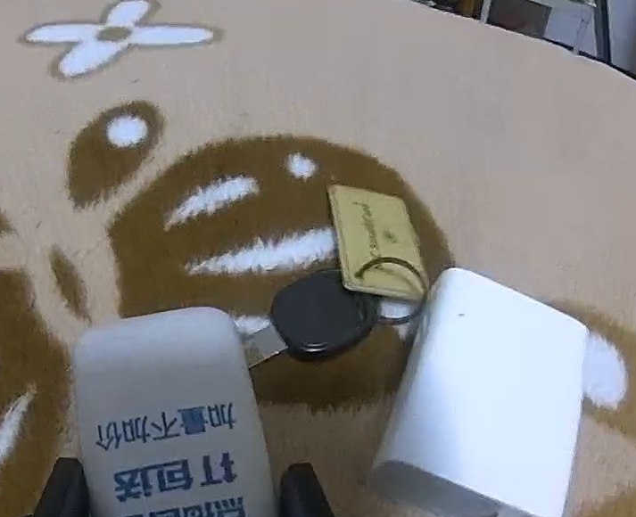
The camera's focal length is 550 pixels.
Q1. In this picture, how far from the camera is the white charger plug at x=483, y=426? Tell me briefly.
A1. Along the camera's viewing axis, the white charger plug at x=483, y=426 is 0.126m out.

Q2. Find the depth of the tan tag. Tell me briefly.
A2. In this image, the depth of the tan tag is roughly 0.183m.

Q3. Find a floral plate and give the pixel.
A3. I can't tell, because I don't see any floral plate.

